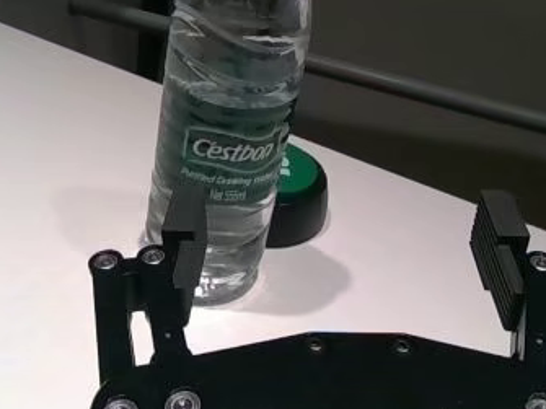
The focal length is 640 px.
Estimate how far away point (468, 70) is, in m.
0.904
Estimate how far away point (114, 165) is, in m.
0.435
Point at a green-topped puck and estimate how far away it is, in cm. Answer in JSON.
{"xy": [300, 211], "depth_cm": 39.3}
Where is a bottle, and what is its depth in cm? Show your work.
Pixel: (238, 35)
Edges: (166, 57), (300, 79)
Span in pixels = sqrt((300 - 166)**2 + (79 - 57)**2) = 136 px
Real span ~ 6.0 cm
Distance from the camera = focal length * real span / span in pixels = 640 * 6.0 / 136 = 28.2 cm
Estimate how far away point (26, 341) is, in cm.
29.4
